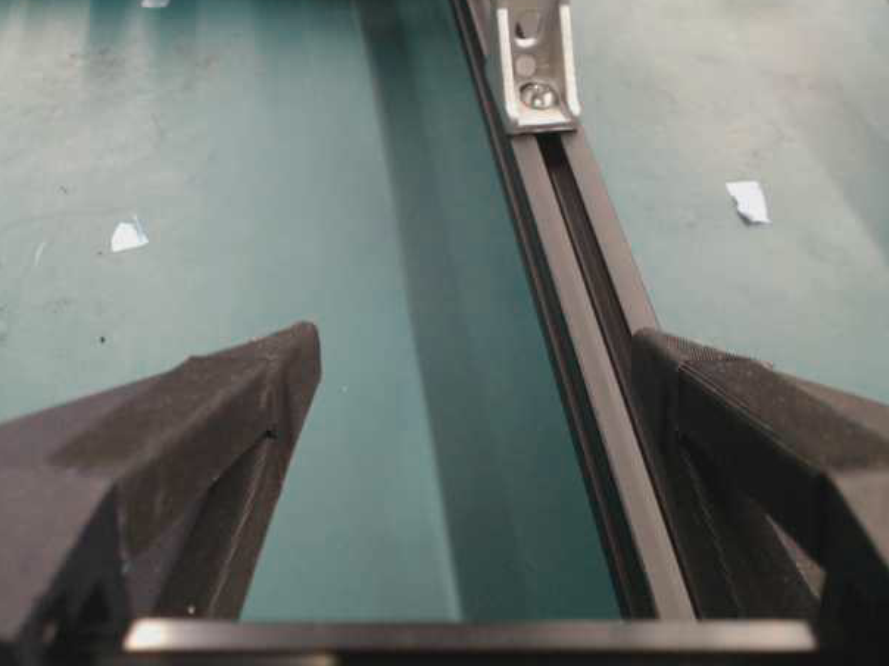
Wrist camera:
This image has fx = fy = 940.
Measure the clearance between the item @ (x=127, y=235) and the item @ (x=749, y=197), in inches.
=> 6.6
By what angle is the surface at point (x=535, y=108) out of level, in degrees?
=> 4
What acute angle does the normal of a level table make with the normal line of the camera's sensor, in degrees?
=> 40
